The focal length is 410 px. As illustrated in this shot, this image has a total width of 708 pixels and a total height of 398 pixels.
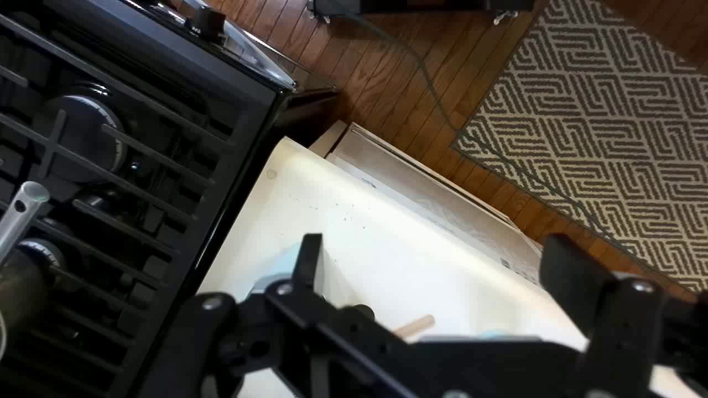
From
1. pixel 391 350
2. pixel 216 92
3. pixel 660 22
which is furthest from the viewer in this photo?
pixel 660 22

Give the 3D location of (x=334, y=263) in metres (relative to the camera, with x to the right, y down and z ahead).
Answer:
(-0.029, 0.082, 0.530)

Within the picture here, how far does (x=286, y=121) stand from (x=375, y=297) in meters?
0.27

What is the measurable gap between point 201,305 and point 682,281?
1.93 m

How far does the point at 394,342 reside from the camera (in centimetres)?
8.8

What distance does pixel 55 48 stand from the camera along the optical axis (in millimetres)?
448

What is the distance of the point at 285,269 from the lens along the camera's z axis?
1.757 feet

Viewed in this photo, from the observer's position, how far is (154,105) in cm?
46.5

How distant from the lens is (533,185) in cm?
145.8

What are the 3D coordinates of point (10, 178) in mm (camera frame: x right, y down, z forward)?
(-440, -28, 516)

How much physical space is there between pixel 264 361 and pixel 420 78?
1.36m

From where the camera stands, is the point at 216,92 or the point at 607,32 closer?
the point at 216,92

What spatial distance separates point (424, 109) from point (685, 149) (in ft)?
2.95

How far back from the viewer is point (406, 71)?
1369mm

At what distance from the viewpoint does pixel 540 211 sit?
1488mm

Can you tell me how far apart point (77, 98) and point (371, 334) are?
0.54 meters

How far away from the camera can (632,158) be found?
1.41 metres

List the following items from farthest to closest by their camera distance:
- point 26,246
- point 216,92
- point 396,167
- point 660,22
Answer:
point 660,22 > point 396,167 > point 26,246 > point 216,92

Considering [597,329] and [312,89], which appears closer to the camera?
[597,329]

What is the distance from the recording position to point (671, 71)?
1.32m

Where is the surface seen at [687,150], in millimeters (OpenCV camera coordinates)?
(1129, -174, 1389)

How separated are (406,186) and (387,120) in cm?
48.1

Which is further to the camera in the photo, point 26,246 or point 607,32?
point 607,32
